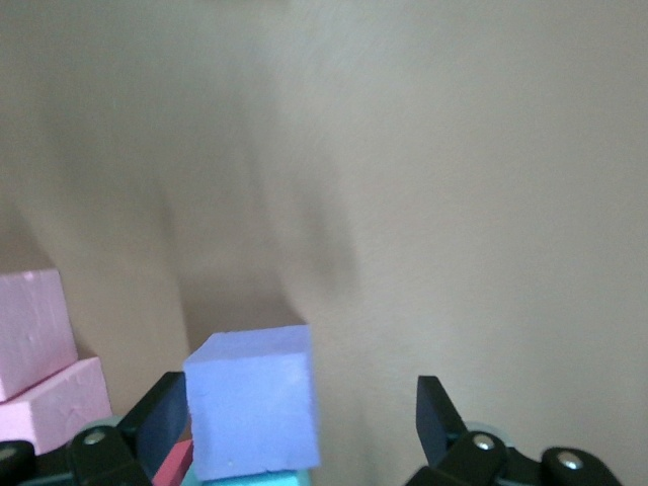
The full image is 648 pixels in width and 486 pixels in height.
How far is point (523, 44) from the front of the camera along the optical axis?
24.7cm

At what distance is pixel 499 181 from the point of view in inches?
9.84

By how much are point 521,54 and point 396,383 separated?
0.738ft

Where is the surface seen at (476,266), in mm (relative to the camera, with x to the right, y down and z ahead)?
(96, 12, 251)

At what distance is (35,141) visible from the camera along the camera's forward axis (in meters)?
0.235

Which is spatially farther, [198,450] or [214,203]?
[214,203]

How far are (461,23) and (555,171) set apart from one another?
11.2 cm

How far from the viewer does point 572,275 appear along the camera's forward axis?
0.254 m

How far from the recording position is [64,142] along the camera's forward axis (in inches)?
9.29

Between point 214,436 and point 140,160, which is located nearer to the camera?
point 214,436

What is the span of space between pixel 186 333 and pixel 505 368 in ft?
0.675

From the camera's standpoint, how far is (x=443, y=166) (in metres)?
0.248

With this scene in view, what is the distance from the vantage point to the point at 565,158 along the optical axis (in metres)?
0.251

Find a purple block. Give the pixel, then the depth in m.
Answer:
(252, 401), 0.156 m

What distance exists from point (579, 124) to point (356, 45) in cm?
15.2

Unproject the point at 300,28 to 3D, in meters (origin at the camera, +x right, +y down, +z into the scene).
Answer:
(-0.017, -0.135, 0.240)

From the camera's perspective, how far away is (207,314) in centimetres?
24.4

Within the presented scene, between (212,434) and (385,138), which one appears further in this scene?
(385,138)
